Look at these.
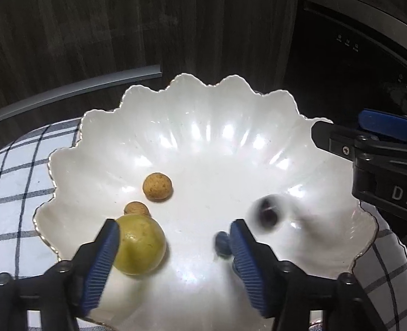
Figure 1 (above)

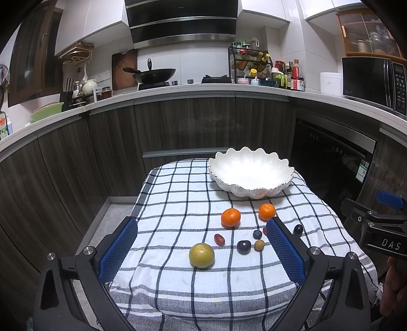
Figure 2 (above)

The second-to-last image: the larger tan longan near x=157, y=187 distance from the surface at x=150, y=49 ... 450 mm
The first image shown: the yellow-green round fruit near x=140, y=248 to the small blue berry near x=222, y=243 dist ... 70 mm
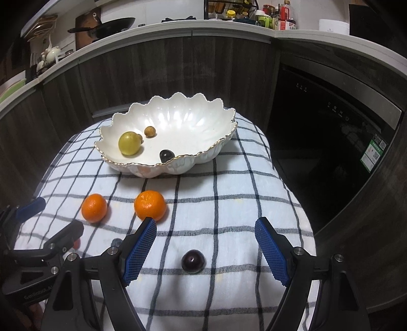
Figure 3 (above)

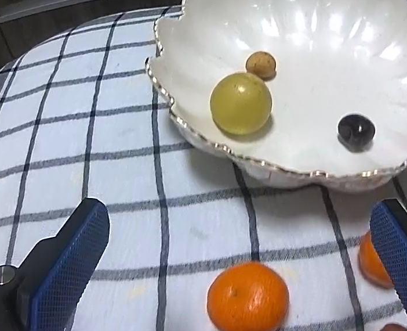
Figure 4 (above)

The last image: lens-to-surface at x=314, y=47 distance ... 351 mm
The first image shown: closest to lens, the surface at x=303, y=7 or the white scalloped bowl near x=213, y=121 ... the white scalloped bowl near x=213, y=121
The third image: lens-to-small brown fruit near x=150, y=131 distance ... 330 mm
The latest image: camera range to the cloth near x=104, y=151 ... 298 mm
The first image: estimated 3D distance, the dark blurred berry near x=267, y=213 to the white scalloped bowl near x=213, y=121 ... 125 mm
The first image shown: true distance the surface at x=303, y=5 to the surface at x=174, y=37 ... 385 mm
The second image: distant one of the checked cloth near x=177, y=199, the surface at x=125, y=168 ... the surface at x=125, y=168
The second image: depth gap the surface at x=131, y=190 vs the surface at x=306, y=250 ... 1015 mm
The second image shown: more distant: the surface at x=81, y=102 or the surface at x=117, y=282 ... the surface at x=81, y=102
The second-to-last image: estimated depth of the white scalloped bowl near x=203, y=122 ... 361 mm
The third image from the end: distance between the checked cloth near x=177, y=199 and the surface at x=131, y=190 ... 774 mm
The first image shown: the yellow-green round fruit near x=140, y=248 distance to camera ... 143 mm
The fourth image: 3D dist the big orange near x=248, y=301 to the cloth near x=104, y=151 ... 180 mm
